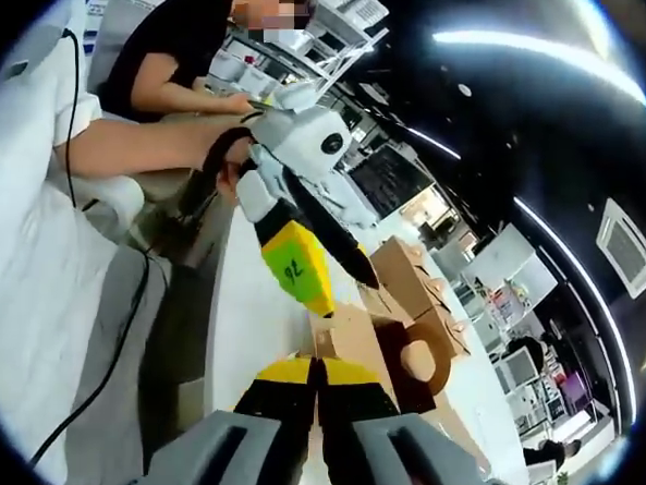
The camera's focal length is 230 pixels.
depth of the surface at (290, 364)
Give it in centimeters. 9.2 centimeters
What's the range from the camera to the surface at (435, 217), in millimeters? 4787 millimeters
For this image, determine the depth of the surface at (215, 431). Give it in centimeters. 4.4 centimeters
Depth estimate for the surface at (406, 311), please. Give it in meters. 0.380 meters
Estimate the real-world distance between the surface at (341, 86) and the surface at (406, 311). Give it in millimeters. 6082 millimeters
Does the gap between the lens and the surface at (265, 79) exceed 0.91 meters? yes
